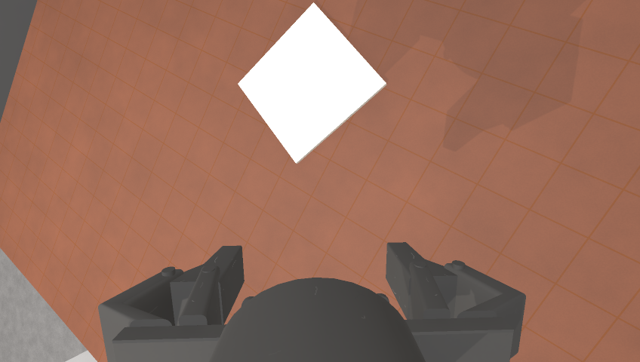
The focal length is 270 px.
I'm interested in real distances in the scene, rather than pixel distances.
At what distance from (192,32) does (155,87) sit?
0.071 metres

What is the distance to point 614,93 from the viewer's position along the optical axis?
0.165 m

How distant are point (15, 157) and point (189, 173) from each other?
0.313m

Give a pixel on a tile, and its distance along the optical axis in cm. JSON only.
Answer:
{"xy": [309, 83], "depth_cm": 22.8}

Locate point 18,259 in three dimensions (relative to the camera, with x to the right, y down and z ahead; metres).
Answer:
(-0.417, 0.108, 0.375)

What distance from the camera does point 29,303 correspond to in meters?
1.661

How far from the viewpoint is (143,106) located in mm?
298

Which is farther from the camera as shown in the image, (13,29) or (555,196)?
(13,29)

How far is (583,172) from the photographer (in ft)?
0.557

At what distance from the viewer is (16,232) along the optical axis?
1.238ft

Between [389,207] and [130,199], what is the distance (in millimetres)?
282

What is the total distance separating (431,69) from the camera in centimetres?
20.0

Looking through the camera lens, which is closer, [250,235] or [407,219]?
[407,219]

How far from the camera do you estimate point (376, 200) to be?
21.2cm

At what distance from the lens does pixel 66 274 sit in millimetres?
339

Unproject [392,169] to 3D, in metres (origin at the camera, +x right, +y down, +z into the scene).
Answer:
(0.056, -0.009, 0.208)

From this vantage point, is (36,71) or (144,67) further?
(36,71)
